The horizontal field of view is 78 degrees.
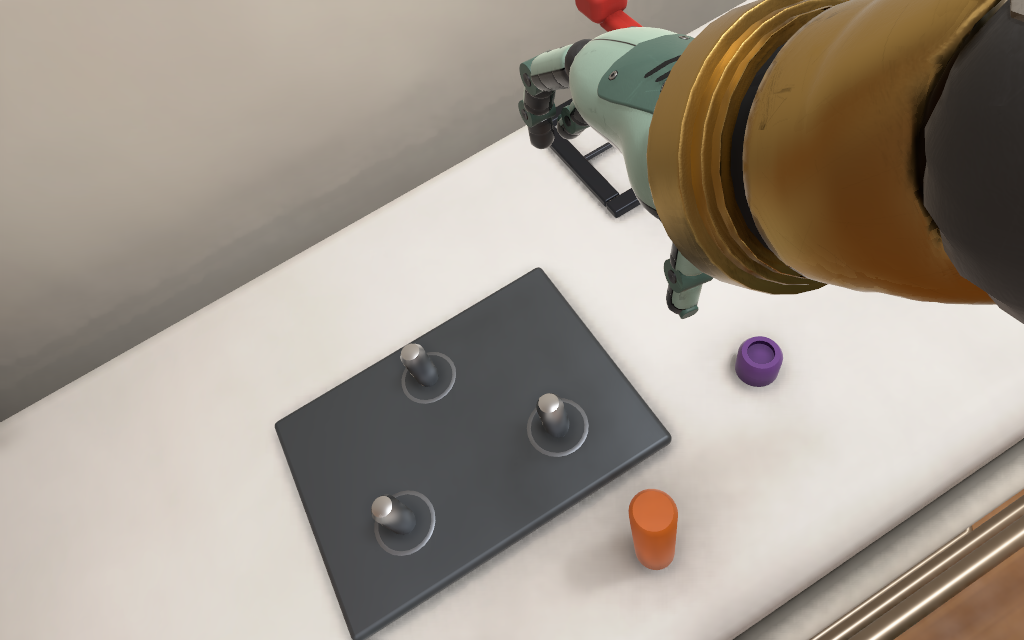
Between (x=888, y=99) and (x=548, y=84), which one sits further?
(x=548, y=84)

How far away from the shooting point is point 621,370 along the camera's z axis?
1.378 ft

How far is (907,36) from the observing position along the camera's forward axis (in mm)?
90

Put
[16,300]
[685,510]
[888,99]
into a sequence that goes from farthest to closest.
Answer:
[16,300], [685,510], [888,99]

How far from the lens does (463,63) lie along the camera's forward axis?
60.8 cm

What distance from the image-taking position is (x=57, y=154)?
0.49 m

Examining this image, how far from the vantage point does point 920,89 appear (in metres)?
0.09

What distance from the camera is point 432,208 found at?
0.53 meters

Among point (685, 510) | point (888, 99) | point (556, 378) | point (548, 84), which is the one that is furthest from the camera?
point (556, 378)

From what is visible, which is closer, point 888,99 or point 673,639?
point 888,99

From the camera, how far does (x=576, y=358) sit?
0.42 meters

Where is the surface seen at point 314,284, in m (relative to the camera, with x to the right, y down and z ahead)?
(-0.159, -0.029, 0.511)

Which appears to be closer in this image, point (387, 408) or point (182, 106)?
point (387, 408)

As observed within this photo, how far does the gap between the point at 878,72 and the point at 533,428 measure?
0.33 meters

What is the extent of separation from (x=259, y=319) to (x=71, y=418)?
0.526ft

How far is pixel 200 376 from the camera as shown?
487 mm

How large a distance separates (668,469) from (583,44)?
0.843 ft

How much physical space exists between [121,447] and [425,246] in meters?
0.27

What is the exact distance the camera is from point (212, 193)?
57.6cm

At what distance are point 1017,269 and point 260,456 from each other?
445 mm

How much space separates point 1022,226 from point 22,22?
548mm

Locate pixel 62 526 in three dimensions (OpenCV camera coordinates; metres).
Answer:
(-0.314, 0.144, 0.445)

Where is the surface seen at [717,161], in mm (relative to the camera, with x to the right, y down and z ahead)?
(41, -32, 127)
